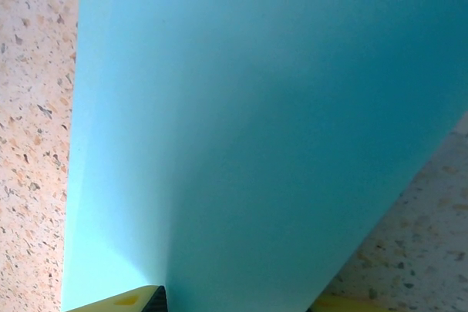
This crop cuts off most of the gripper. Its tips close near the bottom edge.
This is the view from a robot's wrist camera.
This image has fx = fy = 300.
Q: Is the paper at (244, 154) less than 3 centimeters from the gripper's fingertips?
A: No
